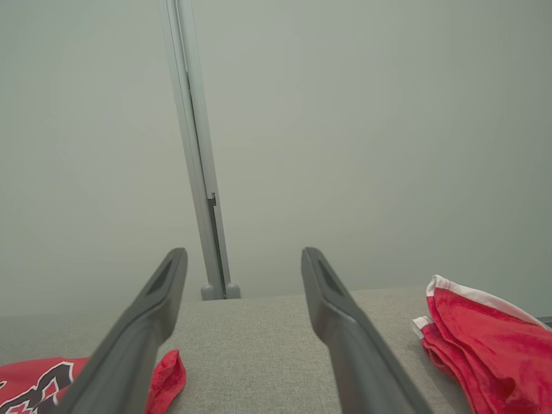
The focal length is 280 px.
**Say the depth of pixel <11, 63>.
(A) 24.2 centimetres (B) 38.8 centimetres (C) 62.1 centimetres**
C

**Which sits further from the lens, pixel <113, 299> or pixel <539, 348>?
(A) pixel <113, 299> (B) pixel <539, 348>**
A

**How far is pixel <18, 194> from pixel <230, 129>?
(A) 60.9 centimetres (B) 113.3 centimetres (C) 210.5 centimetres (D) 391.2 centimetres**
A

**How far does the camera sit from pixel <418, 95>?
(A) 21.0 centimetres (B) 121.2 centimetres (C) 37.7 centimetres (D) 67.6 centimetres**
D

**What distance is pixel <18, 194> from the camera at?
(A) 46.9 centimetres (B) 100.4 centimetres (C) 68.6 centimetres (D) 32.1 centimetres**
C

